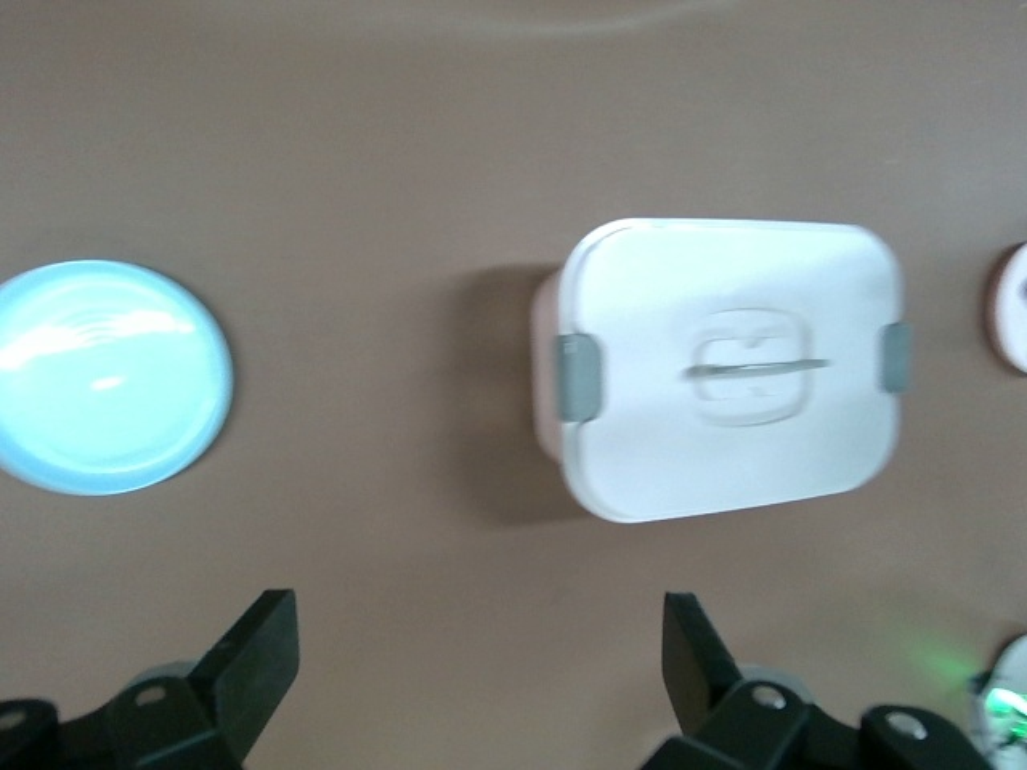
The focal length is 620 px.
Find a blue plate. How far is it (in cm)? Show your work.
Position in the image: (116, 361)
Edges: (116, 262), (116, 493)
Apparent size = 493 - 262 = 231 px
True size: about 18.6 cm
Distance = focal length * true size / apparent size = 620 * 18.6 / 231 = 49.9 cm
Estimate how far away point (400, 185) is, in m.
0.56
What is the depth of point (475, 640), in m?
0.62
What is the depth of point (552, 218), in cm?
60.9
